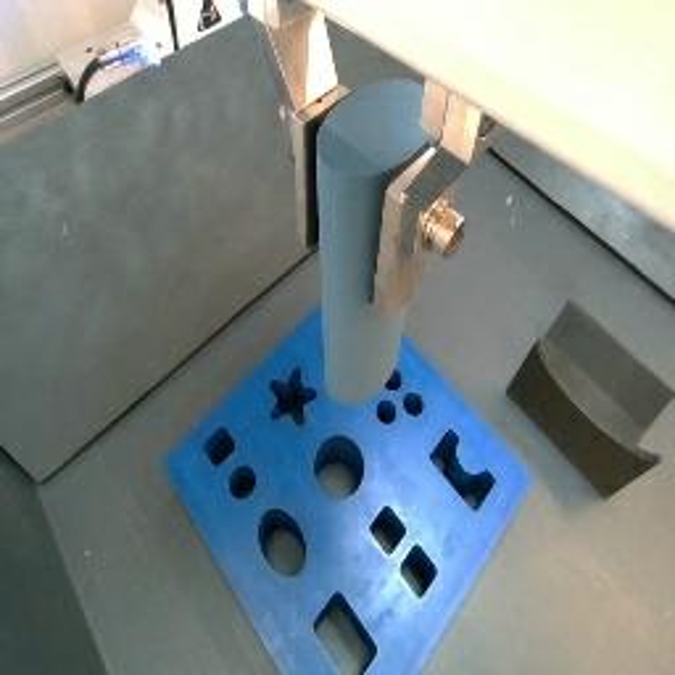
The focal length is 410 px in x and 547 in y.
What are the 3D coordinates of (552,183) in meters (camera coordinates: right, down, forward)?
(0.313, -0.166, 0.575)

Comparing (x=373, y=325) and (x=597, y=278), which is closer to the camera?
(x=373, y=325)

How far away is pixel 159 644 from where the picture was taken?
341mm

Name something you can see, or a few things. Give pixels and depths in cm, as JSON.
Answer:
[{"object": "blue block", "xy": [423, 568], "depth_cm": 34.3}]

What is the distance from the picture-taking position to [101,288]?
389 mm

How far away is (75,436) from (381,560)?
0.303 m

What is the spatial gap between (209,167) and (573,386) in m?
0.427

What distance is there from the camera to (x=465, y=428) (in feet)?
1.223

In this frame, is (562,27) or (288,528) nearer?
(562,27)

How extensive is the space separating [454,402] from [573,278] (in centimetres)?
25.0

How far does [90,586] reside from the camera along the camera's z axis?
1.175 ft

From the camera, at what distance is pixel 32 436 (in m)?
0.377

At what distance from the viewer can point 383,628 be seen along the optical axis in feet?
1.001

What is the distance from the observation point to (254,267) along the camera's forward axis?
0.478 meters

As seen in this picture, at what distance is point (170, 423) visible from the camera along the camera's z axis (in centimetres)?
42.2

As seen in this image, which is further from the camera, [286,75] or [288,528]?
[288,528]

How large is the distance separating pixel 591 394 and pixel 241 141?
0.430 metres

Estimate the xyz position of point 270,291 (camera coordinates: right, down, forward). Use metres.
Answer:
(-0.071, -0.044, 0.495)
